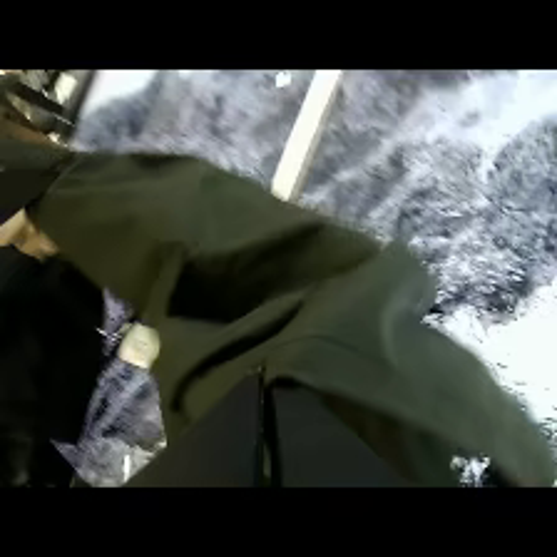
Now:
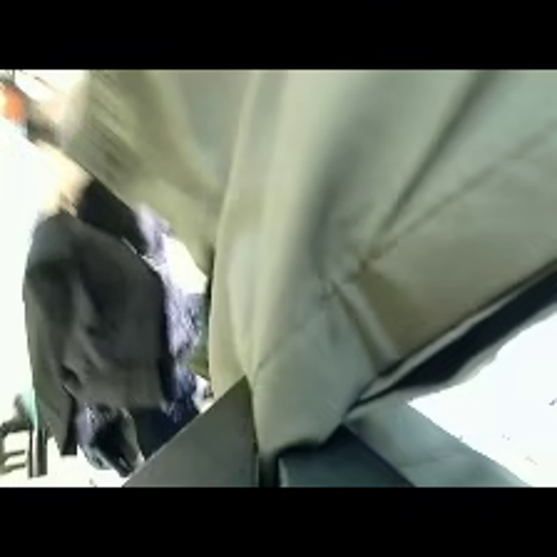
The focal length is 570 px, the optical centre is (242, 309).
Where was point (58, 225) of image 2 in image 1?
[36, 264]
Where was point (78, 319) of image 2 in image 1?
[22, 346]
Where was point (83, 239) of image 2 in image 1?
[54, 285]
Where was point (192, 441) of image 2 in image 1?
on the gripper
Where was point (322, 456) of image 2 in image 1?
on the gripper
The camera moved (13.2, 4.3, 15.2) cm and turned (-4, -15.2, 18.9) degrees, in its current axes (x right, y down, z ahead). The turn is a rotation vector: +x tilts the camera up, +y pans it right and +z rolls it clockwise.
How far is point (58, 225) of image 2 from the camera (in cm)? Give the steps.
Same point in image 1: (36, 264)
Lens distortion: small
Without the rotation = (36, 264) rotated by (4, 15.2, -18.9) degrees = (183, 270)
Disparity in x = 183 - 58 = 125 px
Pixels from centre = 183 - 242 = -59 px
Depth = (focal length * move right - pixels from centre * move ahead) / disparity = (570 * 13.2 - (-59) * 15.2) / 125 = (7524 - (-896.8)) / 125 = 8420.8 / 125 = 67.4 cm
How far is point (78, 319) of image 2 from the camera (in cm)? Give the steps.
Same point in image 1: (22, 346)
Lens distortion: small
Without the rotation = (22, 346) rotated by (4, 15.2, -18.9) degrees = (197, 347)
Disparity in x = 197 - 78 = 119 px
Pixels from centre = 197 - 242 = -45 px
Depth = (focal length * move right - pixels from centre * move ahead) / disparity = (570 * 13.2 - (-45) * 15.2) / 119 = (7524 - (-684)) / 119 = 8208 / 119 = 69.0 cm
